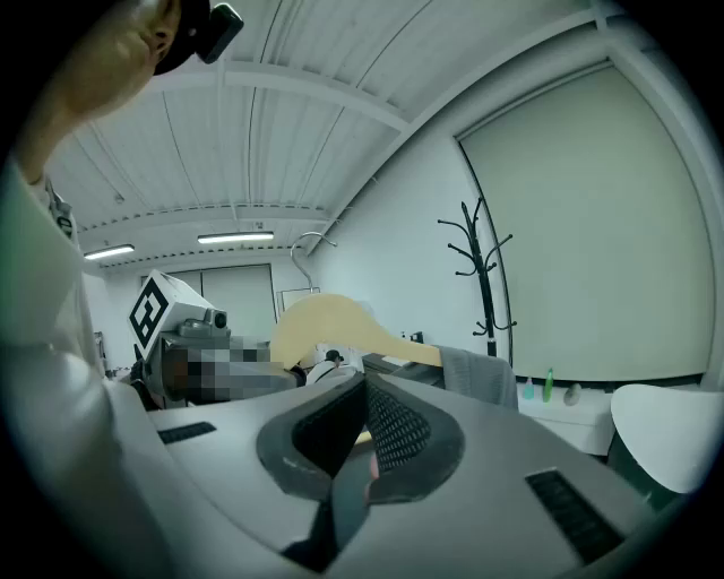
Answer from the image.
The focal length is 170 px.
Order pixel column 218, row 259 and pixel column 467, row 179 by distance to the camera: which is closest?
pixel column 467, row 179

In this picture, how far from the camera is pixel column 408, row 307?
approx. 1.66 m

Is pixel column 378, row 387 out past 0.12 m from the camera? (Y/N)
N

Guess how far pixel column 389, row 270 is from the lens.
approx. 1.86 m

Estimate how far pixel column 225, row 198 lies from pixel column 389, row 270 in the physical scene.
approx. 2.40 m

In the actual world, pixel column 467, row 179 is how far from pixel column 218, row 259?
approx. 4.80 m

